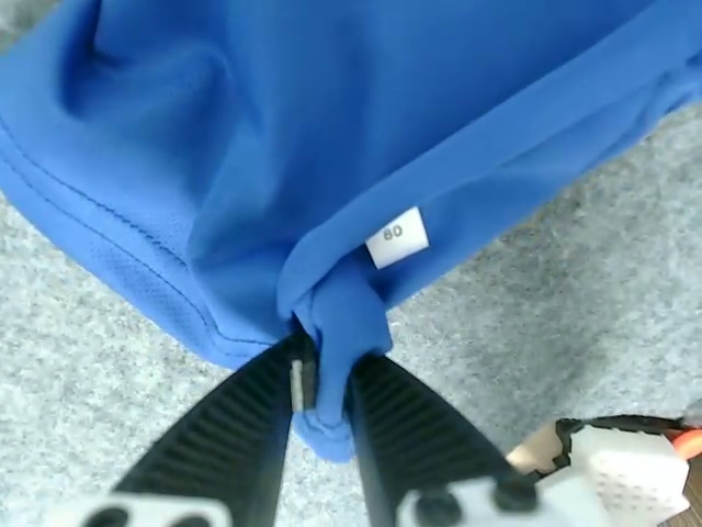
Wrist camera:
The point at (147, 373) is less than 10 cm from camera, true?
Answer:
No.
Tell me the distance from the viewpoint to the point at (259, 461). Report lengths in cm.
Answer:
Around 9 cm.
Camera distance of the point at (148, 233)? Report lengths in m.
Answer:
0.14 m from the camera.
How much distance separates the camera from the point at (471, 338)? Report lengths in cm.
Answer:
About 20 cm.
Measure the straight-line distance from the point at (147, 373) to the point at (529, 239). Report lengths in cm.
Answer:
Just about 15 cm.
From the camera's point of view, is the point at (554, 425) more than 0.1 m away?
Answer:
Yes.
